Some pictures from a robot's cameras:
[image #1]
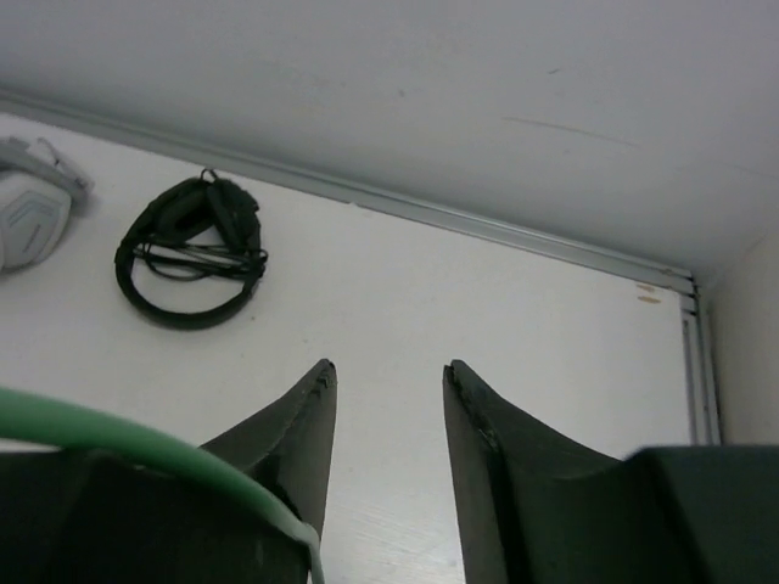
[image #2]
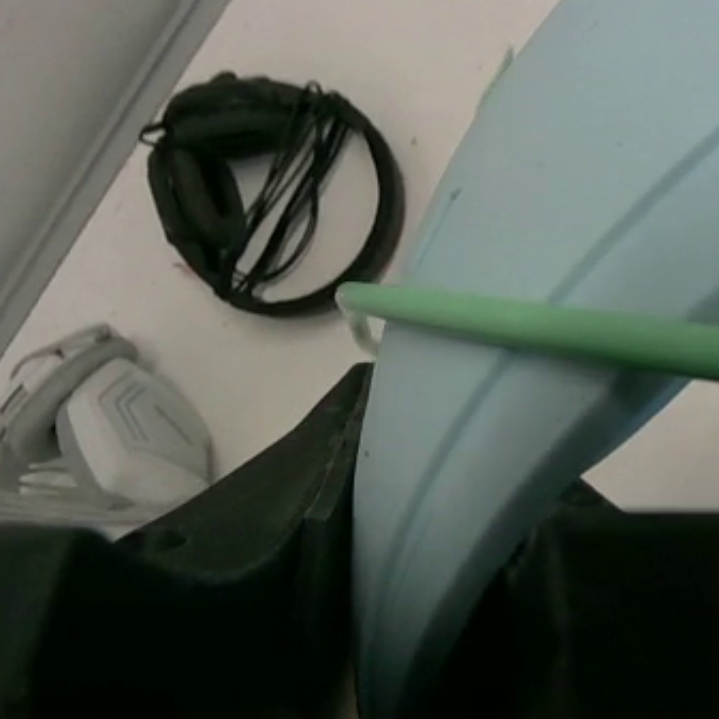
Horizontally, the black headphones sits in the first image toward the left.
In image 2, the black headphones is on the left.
